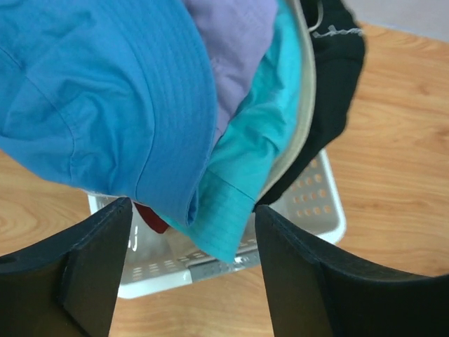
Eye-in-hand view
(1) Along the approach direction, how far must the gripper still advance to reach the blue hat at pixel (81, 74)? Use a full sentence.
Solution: The along-axis distance from the fingertips to the blue hat at pixel (81, 74) works out to 0.120 meters.
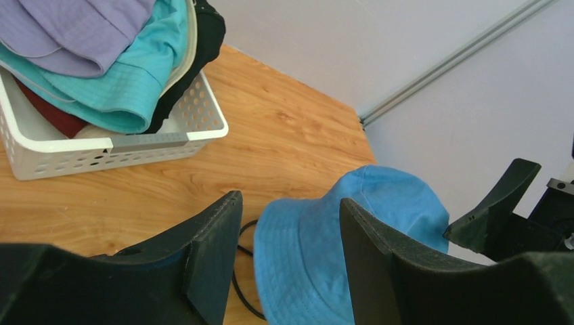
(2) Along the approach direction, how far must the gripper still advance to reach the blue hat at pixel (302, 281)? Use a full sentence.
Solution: The along-axis distance from the fingertips to the blue hat at pixel (302, 281) works out to 0.008 meters.
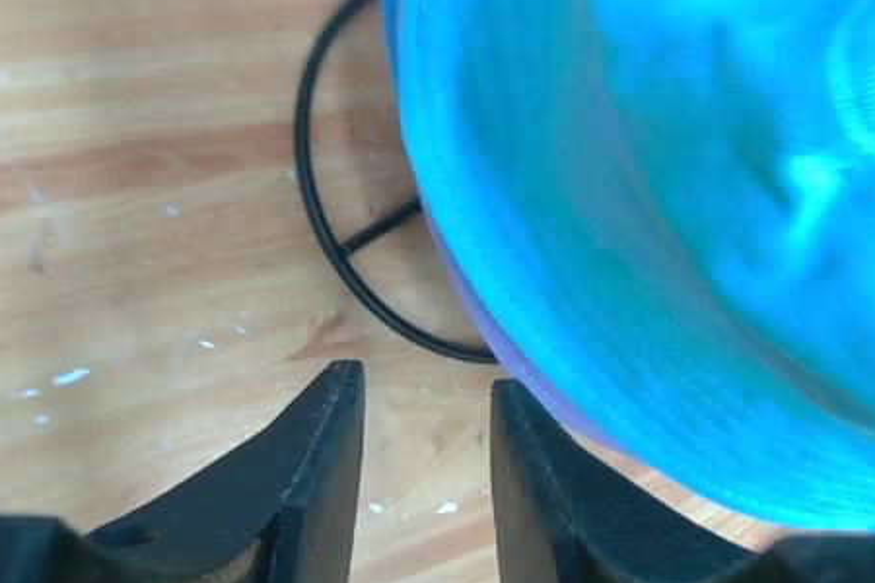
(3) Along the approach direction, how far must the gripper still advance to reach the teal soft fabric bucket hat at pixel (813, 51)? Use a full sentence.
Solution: The along-axis distance from the fingertips to the teal soft fabric bucket hat at pixel (813, 51) works out to 0.005 meters.
